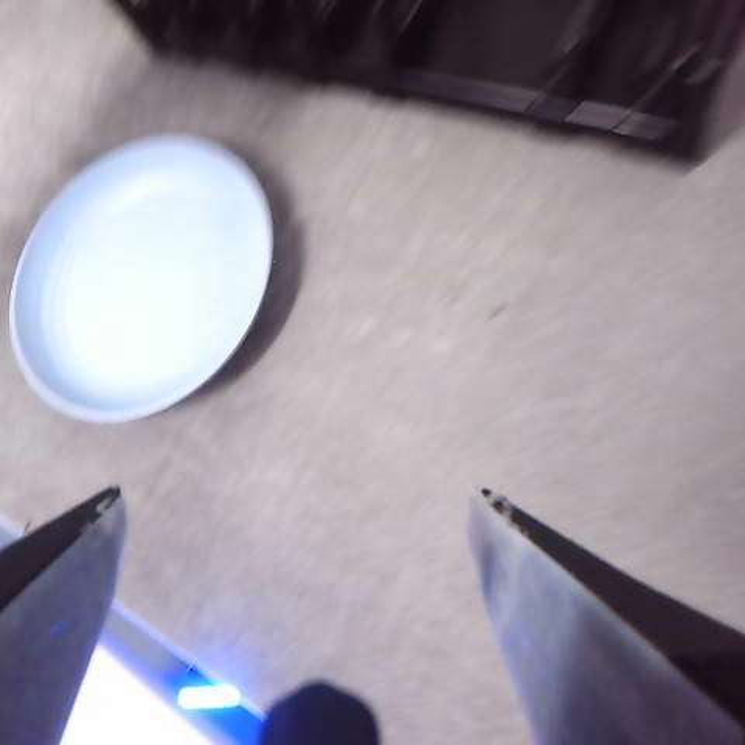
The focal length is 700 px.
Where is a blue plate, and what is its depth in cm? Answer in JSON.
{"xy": [143, 278], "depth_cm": 48.6}
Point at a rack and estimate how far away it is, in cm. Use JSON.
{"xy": [452, 45], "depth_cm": 44.5}
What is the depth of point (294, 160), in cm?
47.1
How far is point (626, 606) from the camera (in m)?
0.090
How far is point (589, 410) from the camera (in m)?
0.358
